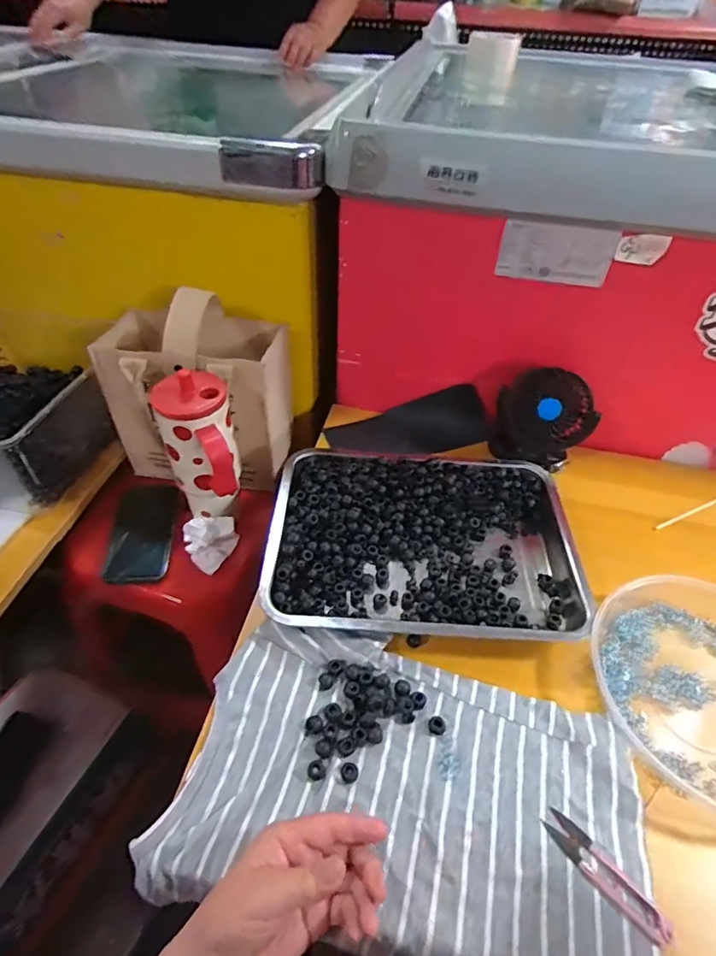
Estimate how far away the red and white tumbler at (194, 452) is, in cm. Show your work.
Endpoints: (179, 368), (227, 514)
Real span ≈ 19.3 cm
Span in the image = √((227 - 179)² + (514 - 368)²) = 154 px
Focal length ≈ 500 px
Distance = focal length × real span / span in the image = 500 × 19.3 / 154 = 62.7 cm
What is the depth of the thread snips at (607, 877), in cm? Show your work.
Endpoints: (547, 811), (670, 942)
Real span ≈ 14.0 cm
Span in the image = √((670 - 547)² + (942 - 811)²) = 180 px
Distance = focal length × real span / span in the image = 500 × 14.0 / 180 = 38.9 cm
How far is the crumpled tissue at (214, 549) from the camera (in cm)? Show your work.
Endpoints: (210, 517), (210, 575)
Real span ≈ 8.0 cm
Span in the image = 575 - 517 = 58 px
Distance = focal length × real span / span in the image = 500 × 8.0 / 58 = 69.0 cm
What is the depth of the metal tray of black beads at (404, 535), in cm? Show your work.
Endpoints: (260, 573), (591, 596)
Real span ≈ 39.4 cm
Span in the image = √((591 - 260)² + (596 - 573)²) = 332 px
Distance = focal length × real span / span in the image = 500 × 39.4 / 332 = 59.3 cm
